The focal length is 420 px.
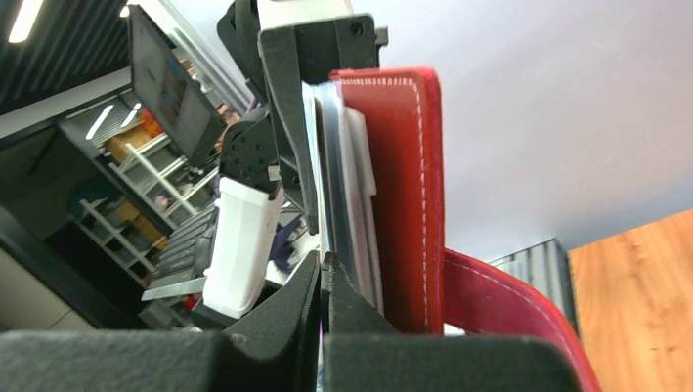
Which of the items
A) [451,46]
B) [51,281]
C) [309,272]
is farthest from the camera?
[51,281]

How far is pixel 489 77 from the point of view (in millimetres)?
605

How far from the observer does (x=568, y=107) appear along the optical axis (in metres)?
0.591

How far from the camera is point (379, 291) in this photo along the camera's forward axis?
15.2 centimetres

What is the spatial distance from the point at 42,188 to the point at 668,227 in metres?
4.623

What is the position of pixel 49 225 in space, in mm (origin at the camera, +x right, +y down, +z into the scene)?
(-2683, 265, 3730)

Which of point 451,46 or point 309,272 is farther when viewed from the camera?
point 451,46

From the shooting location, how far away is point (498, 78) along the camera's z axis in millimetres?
603

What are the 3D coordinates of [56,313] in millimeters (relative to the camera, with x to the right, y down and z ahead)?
(-2453, 992, 3470)

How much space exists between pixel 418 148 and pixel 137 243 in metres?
4.637

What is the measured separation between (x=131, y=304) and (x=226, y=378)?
4554mm

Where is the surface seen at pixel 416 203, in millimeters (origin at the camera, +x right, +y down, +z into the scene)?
(23, 3, 138)

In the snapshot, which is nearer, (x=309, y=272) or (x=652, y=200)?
(x=309, y=272)

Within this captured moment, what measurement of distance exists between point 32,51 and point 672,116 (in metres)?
4.112

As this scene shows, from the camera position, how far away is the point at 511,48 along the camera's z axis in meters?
0.578

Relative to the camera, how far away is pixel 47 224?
372.5cm

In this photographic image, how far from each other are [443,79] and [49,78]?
14.016ft

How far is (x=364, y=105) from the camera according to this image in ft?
0.465

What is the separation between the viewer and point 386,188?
0.471ft

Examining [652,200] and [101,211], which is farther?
[101,211]

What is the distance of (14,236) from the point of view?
3358 mm

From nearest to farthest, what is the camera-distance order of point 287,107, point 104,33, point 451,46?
point 287,107, point 451,46, point 104,33

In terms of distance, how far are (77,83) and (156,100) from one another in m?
4.188
